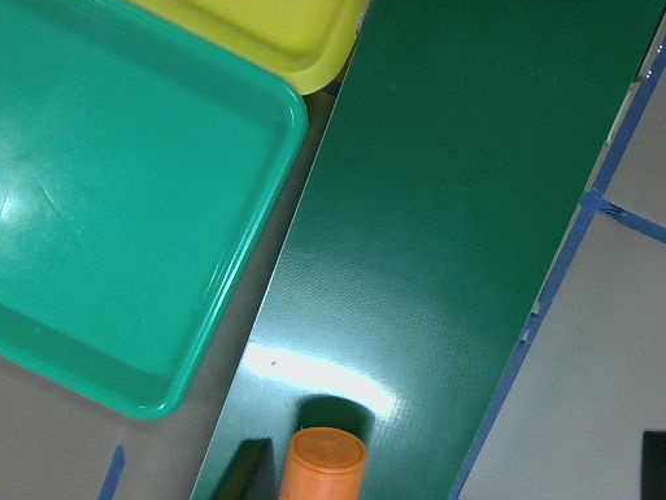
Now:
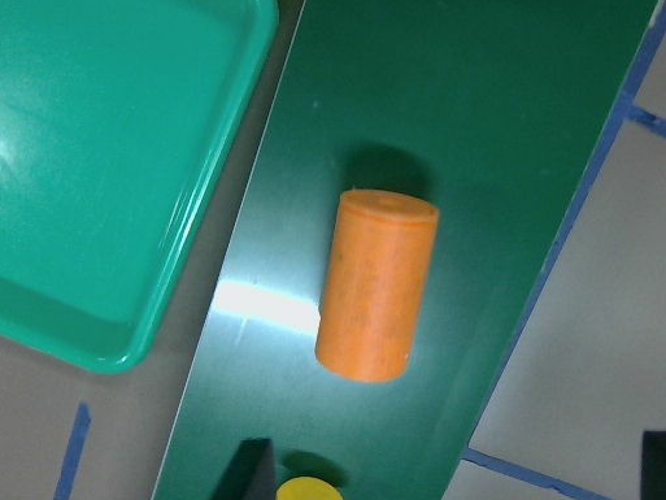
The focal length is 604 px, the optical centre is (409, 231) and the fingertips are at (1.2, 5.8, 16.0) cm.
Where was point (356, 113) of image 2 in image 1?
[369, 206]
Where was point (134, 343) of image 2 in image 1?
[170, 393]
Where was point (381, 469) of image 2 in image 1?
out of view
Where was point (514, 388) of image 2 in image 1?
[499, 445]
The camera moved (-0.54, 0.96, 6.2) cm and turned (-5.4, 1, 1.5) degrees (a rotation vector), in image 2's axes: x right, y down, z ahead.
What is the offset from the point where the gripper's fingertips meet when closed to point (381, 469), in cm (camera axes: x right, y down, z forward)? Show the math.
Match in image 1: out of view, so can't triangulate
Depth by eye: about 32.7 cm
Right of the camera = (x - centre x) * depth / focal length = (381 - 409) * 32.7 / 604 = -1.5 cm
Down from the camera = (y - centre y) * depth / focal length = (469 - 231) * 32.7 / 604 = 12.9 cm
Offset = (right, down, depth) - fingertips = (-1.5, 12.9, 32.7) - (1.2, 5.8, 16.0) = (-2.7, 7.1, 16.7) cm
Between the fingers? no
